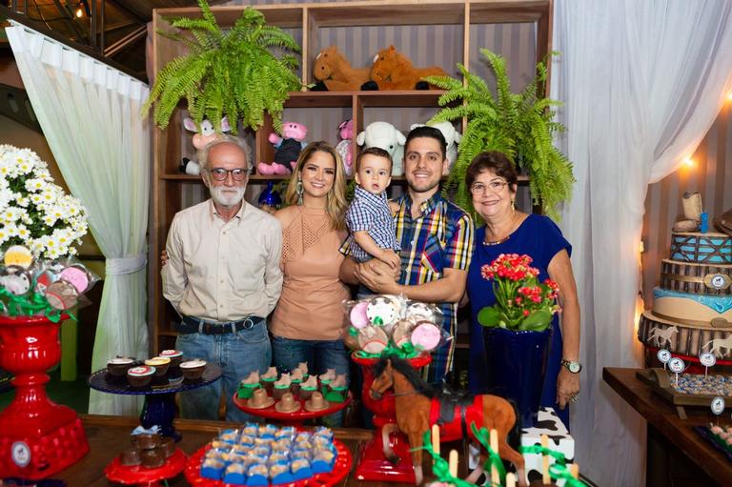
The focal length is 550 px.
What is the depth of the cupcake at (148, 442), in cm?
132.3
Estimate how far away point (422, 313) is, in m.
1.473
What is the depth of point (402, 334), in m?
1.406
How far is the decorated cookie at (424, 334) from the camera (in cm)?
137.4
